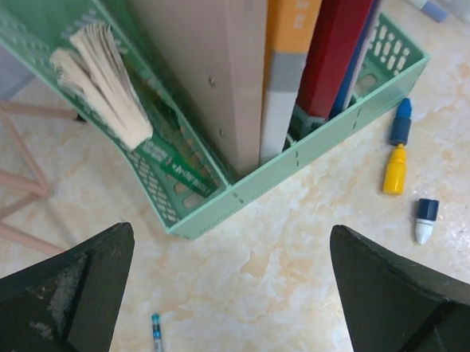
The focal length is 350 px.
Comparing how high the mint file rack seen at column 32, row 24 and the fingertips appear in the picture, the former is higher.
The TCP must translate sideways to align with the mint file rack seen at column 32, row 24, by 20.3 centimeters left.
